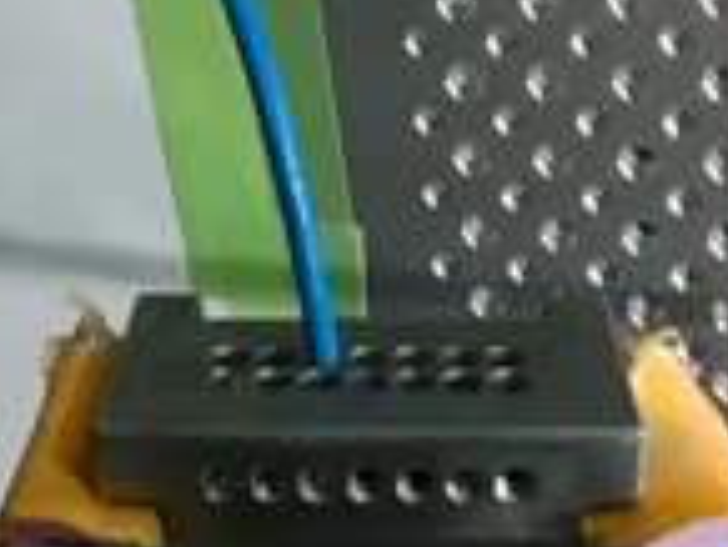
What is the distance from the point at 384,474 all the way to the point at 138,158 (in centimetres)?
29.9

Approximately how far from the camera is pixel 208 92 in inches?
15.04

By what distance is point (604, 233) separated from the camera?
1.194ft

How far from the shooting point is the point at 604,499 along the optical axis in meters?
0.112

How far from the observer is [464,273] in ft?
1.254

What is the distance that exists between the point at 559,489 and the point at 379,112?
26.3cm

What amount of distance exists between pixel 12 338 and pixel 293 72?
136 millimetres

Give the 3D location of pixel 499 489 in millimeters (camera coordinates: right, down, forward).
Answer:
(10, 16, 111)

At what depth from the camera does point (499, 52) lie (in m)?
0.351

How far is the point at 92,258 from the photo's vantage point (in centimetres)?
42.2

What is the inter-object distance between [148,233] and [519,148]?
11.1cm

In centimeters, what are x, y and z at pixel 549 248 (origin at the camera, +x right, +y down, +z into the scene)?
(4.6, -0.6, 37.1)

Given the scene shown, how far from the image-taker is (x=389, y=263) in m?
0.388

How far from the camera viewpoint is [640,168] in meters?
0.356

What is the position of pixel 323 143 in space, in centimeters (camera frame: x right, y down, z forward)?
(-1.0, -3.3, 37.8)

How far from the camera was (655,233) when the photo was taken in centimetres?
36.0
